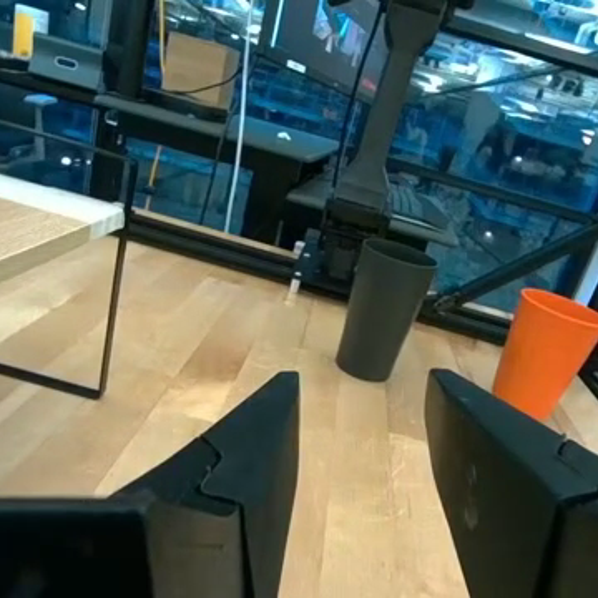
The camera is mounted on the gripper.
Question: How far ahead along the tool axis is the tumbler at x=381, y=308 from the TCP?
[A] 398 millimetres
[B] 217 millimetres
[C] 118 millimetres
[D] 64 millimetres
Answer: [A]

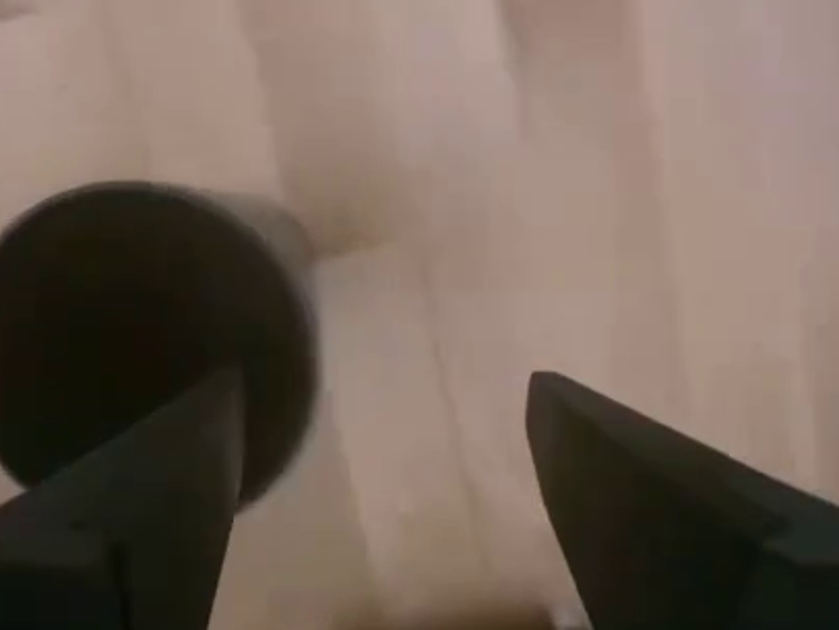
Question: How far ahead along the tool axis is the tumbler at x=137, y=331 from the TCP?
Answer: 30 millimetres.

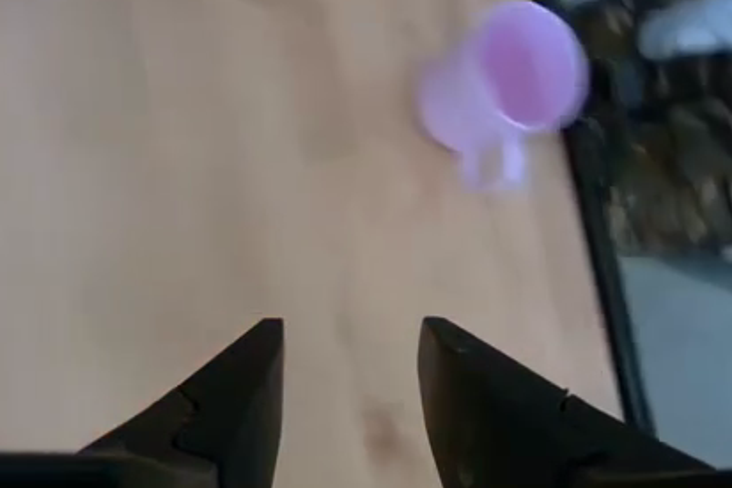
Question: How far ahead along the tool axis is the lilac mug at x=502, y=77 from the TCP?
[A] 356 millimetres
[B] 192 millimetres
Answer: [A]

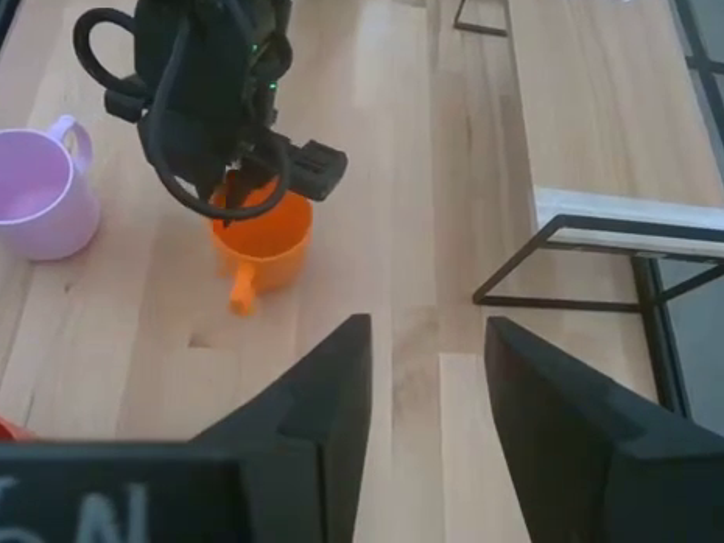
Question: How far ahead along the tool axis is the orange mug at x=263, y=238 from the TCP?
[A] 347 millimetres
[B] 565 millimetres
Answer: [A]

